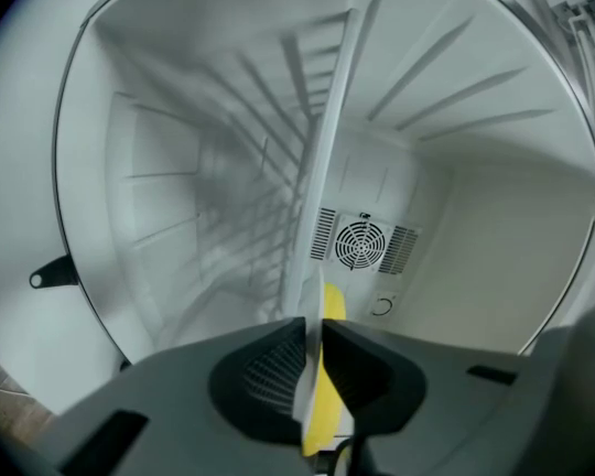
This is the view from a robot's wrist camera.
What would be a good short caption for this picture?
A gripper holds something yellow and white in front of the open, pale interior of what looks like a fridge.
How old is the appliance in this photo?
The photo can't tell me its age.
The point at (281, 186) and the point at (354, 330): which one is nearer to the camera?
The point at (354, 330).
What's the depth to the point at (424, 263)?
242 millimetres.
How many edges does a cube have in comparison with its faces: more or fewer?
More edges than faces.
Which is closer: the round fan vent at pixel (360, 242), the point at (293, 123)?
The point at (293, 123).
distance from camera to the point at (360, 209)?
238 millimetres.
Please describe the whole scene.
The camera looks past dark gripper fingers into a pale, mostly empty compartment that looks like the inside of a fridge. A round vent with slotted grilles on both sides is on the back wall, and ribs line the sides. The gripper holds a thin item with yellow and white parts.
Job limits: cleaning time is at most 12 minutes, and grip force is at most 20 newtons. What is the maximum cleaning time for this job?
12 minutes
